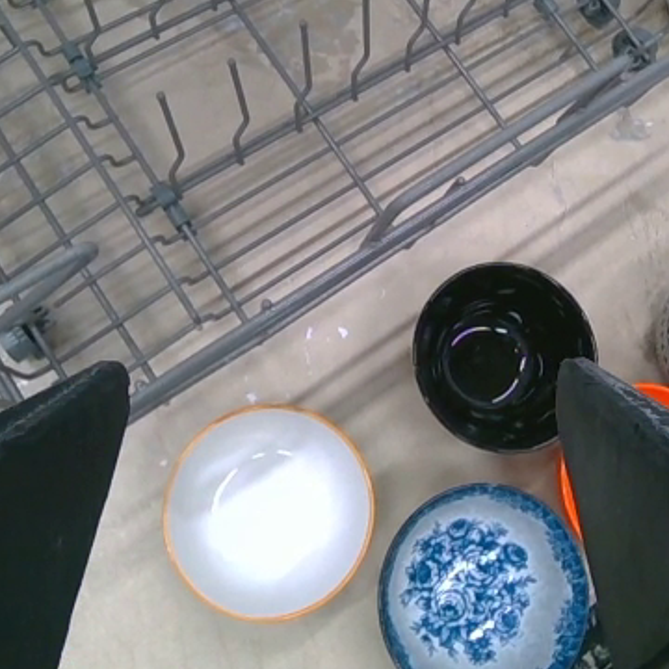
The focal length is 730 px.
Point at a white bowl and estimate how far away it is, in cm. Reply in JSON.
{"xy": [270, 508], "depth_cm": 42.6}
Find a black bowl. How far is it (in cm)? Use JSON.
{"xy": [497, 331], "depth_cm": 47.1}
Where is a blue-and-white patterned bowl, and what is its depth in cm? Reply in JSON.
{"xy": [485, 593], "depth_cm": 43.6}
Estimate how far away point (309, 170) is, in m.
0.495
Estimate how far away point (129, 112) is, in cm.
48.6
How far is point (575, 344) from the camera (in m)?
0.441
